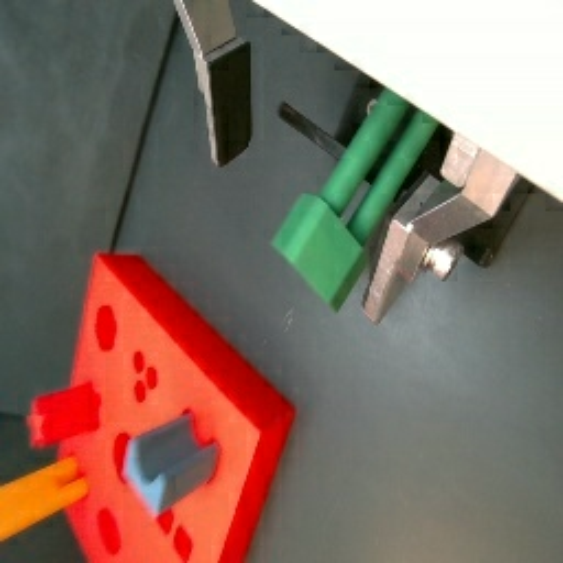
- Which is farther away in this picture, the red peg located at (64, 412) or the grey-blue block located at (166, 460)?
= red peg
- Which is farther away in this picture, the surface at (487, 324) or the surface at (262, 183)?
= surface at (262, 183)
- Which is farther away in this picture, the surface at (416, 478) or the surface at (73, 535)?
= surface at (73, 535)
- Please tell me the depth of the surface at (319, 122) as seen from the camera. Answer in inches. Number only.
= 10.4
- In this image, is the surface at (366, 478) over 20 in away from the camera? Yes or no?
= No.
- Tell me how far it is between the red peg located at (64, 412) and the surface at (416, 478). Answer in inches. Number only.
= 12.2
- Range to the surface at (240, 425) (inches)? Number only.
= 9.7
